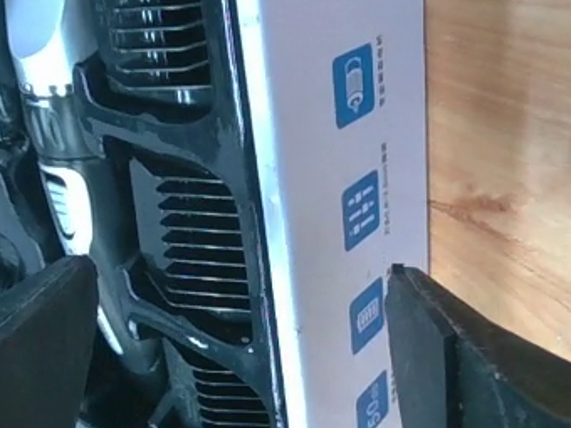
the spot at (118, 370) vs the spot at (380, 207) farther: The spot at (118, 370).
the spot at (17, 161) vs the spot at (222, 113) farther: The spot at (17, 161).
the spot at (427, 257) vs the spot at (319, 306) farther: The spot at (427, 257).
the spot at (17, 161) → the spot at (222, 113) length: 5 in.
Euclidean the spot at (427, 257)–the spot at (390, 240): 1 in.
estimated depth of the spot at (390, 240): 7 in.
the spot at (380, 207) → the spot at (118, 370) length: 5 in.
